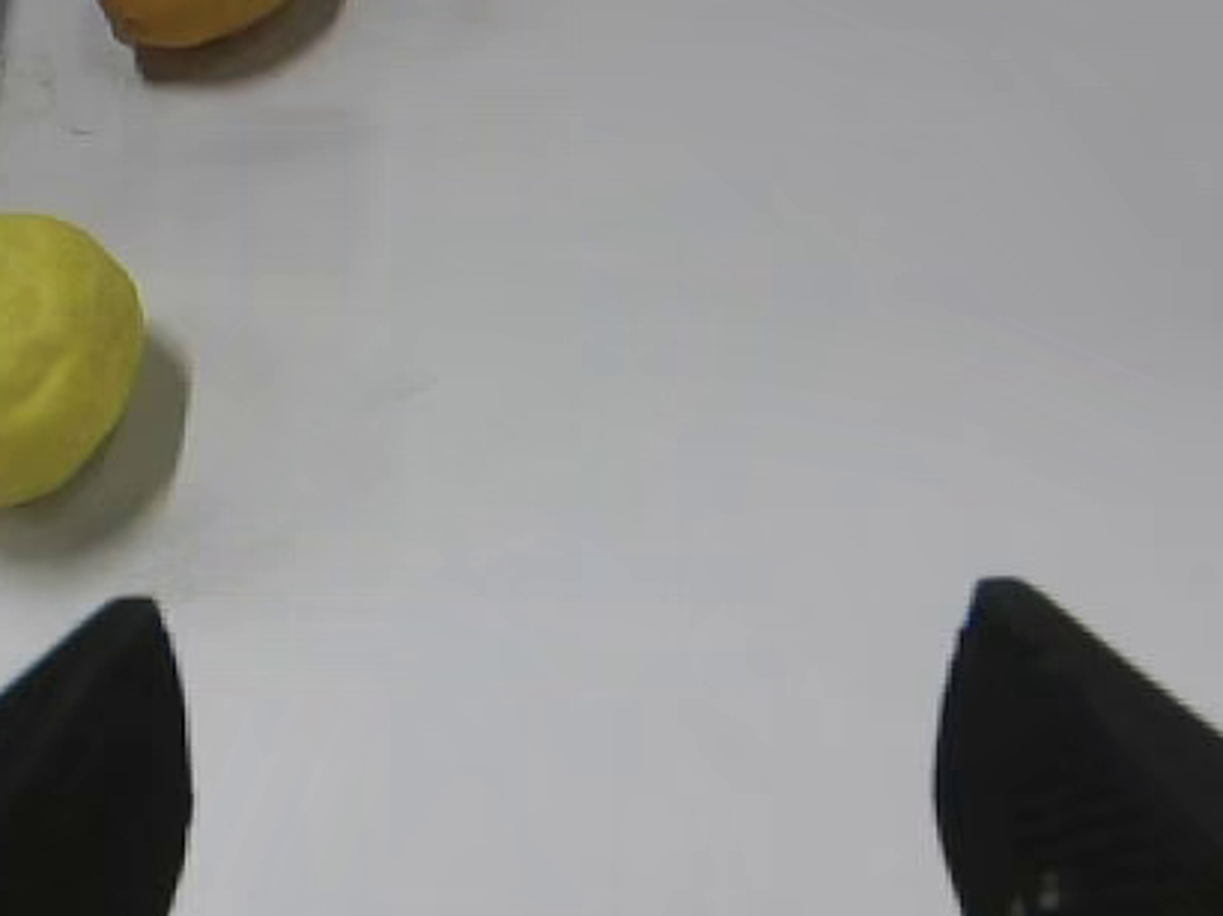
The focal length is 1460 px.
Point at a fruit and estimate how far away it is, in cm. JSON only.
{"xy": [7, 326], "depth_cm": 33.6}
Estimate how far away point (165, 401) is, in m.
0.39
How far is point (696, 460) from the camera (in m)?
0.38
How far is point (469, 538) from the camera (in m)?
0.37
